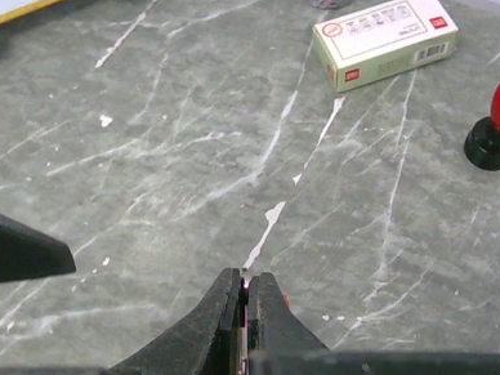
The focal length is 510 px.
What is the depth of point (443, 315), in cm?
36.3
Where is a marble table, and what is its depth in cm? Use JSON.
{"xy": [105, 173], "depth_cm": 42.8}
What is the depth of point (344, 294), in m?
0.373
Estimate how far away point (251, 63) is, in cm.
47.1
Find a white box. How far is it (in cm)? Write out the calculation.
Position in the image: (385, 38)
Edge pixels: (321, 61), (451, 19)
Apparent size = sqrt((451 - 321)^2 + (61 - 19)^2) = 137 px
Physical size ≈ 11.7 cm
Distance = focal length * physical size / apparent size = 510 * 11.7 / 137 = 43.6 cm
